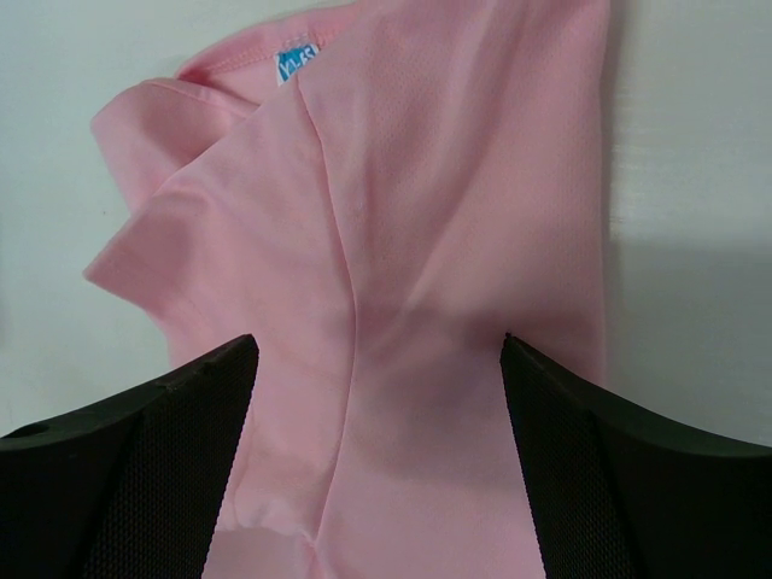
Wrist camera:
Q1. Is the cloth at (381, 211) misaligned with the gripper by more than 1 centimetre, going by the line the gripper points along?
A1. Yes

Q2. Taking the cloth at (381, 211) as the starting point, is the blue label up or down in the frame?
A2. Up

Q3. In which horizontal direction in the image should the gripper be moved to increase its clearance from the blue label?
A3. Right

